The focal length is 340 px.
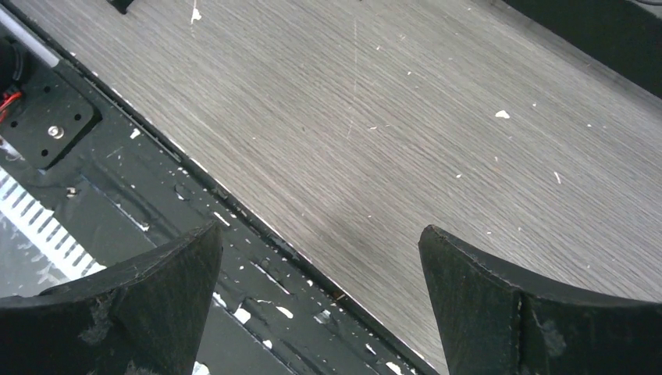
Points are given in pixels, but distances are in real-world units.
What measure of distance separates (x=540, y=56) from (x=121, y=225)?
37.4 centimetres

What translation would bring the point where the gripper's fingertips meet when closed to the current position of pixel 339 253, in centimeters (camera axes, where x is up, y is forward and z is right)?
(-3.0, 11.6, 1.3)

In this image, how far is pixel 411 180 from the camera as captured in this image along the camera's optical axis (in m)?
0.270

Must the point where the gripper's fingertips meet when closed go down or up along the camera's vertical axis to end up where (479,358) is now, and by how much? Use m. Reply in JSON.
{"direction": "down", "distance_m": 0.029}

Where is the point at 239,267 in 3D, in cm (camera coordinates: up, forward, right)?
(-6.0, 26.7, -6.9)

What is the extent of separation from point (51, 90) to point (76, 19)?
74mm

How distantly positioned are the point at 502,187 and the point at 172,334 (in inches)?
9.88

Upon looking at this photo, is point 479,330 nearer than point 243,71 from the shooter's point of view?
Yes

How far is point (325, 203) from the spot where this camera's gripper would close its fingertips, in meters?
0.123

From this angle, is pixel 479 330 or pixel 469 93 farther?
pixel 469 93

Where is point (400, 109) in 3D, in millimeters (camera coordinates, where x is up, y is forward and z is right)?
(68, 278, 60)

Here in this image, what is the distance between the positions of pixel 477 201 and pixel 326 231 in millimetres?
121

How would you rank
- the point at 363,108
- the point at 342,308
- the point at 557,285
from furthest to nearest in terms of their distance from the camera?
1. the point at 363,108
2. the point at 342,308
3. the point at 557,285

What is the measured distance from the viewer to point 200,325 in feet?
0.411

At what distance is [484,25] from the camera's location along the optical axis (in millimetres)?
284

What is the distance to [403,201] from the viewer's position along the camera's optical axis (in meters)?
0.268

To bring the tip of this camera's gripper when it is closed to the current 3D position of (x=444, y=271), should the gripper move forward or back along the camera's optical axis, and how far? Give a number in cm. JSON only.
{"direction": "back", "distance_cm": 2.9}

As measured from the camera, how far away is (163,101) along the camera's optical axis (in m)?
0.292

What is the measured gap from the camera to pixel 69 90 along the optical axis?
290 millimetres

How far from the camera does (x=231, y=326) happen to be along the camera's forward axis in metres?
0.258

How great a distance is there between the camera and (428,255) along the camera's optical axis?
0.138 m

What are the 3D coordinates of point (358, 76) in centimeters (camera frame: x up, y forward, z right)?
(9.7, 28.5, 2.7)

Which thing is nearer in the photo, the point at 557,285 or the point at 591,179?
the point at 557,285

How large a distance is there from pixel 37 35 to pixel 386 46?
32.1 centimetres

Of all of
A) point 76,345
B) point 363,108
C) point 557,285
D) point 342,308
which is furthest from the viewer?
point 363,108

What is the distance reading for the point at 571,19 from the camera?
9.51 inches

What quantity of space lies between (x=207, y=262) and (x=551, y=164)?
0.871ft
